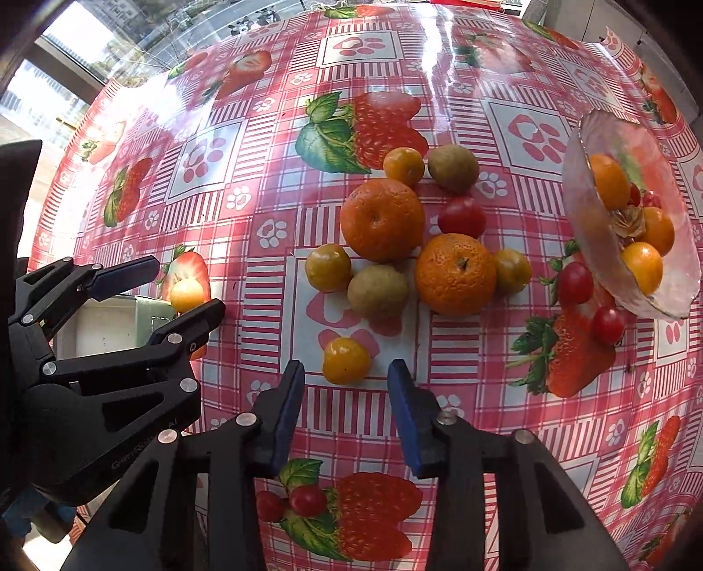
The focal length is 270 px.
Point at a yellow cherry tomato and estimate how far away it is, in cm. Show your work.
Position in the image: (347, 361)
Opposite edges: (323, 361), (370, 361)
Span in pixels = 370 - 323 = 47 px
Physical span ≈ 2.1 cm
Distance = focal length × physical span / span in pixels = 270 × 2.1 / 47 = 12.1 cm
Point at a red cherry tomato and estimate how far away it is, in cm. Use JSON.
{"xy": [462, 217], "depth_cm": 11.3}
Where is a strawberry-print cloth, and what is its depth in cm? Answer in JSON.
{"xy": [245, 201], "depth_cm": 16.1}
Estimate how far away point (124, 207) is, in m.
0.199
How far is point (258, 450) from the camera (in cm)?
6.6
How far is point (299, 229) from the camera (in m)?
0.149
